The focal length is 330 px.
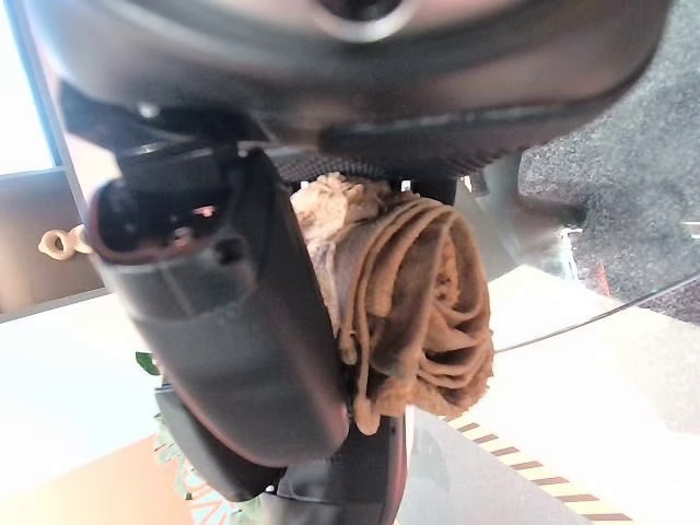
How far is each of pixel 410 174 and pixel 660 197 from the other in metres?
0.593

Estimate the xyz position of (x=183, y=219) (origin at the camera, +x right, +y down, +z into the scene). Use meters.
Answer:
(-0.029, -0.009, 0.058)

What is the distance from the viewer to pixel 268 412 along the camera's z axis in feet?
0.265

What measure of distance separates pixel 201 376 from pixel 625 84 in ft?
0.301

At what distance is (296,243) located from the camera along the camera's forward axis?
7.1 cm

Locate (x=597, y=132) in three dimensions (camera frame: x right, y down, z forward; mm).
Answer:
(396, -222, 518)

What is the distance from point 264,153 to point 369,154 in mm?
20

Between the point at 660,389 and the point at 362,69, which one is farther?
the point at 660,389

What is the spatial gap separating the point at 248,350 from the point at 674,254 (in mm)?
646

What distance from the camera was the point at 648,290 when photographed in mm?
519

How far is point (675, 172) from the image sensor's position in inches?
17.62

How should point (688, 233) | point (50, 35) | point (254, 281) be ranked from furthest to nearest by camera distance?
point (688, 233) > point (254, 281) > point (50, 35)

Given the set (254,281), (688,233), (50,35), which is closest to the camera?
(50,35)

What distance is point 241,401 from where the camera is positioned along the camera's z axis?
3.04 inches

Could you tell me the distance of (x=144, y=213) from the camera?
0.058m

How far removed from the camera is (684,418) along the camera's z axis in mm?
542

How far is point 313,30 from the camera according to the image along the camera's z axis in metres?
0.040

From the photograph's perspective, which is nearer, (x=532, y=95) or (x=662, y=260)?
(x=532, y=95)

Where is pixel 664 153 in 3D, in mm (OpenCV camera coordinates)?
(444, -168, 454)

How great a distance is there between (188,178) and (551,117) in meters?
0.061

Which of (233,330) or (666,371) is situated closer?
(233,330)

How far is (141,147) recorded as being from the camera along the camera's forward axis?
0.174 ft
